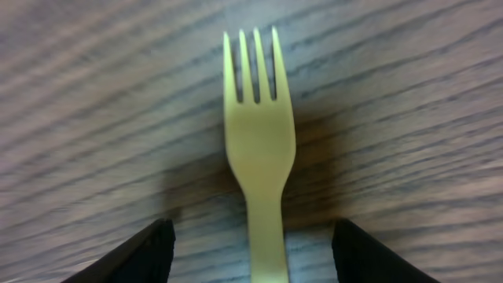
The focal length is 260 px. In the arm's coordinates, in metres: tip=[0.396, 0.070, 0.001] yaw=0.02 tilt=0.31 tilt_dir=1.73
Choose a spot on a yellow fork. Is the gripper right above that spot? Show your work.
Yellow fork: at (259, 122)
Where the gripper would land: (249, 223)
Gap right in the image ≈ 0.004 m
Gap up in the image ≈ 0.042 m
Image right, in the arm's axes = (cos(yaw), sin(yaw)) = (cos(0.02), sin(0.02)) = (1.000, 0.020)
Image up, in the arm's axes = (-sin(yaw), cos(yaw)) = (-0.020, 1.000)
Move = gap right × image right + gap up × image up = 0.004 × (1.000, 0.020) + 0.042 × (-0.020, 1.000) = (0.003, 0.042) m
Goal = tip + move = (0.396, 0.070) + (0.003, 0.042) = (0.399, 0.112) m
Distance to move = √(0.003² + 0.042²) = 0.042 m
Lined up (within 0.02 m)? 0.042 ≥ 0.02, so no
